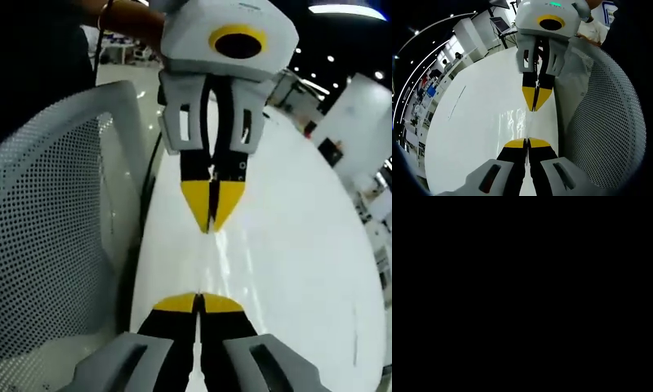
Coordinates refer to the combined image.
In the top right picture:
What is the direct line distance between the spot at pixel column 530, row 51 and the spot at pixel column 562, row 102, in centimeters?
around 19.1cm
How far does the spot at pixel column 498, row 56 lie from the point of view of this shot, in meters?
around 0.640m
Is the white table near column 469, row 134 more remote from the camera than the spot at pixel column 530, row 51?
yes
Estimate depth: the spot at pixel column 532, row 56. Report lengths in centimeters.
around 11.8cm
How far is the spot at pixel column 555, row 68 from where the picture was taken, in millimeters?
around 124mm
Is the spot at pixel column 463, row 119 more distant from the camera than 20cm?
yes
